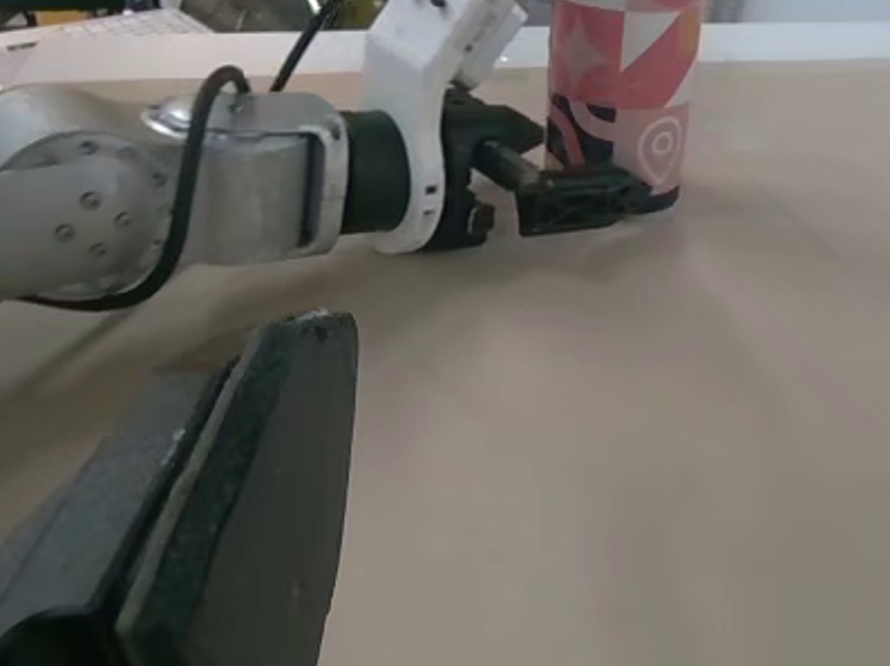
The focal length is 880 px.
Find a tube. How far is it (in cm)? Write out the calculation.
Location: (631, 14)
Edges: (554, 21), (701, 31)
Apparent size = √((701 − 554)² + (31 − 21)²) = 147 px
Physical size ≈ 6.5 cm
Distance from the camera = focal length × physical size / apparent size = 880 × 6.5 / 147 = 38.9 cm
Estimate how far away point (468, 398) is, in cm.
28.2
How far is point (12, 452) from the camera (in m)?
0.250
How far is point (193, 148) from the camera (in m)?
0.284
